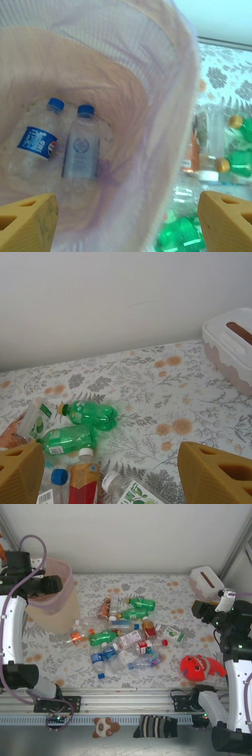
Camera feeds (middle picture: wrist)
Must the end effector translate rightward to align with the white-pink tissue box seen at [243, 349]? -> Yes.
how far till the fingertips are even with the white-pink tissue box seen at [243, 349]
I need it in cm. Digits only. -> 32.5
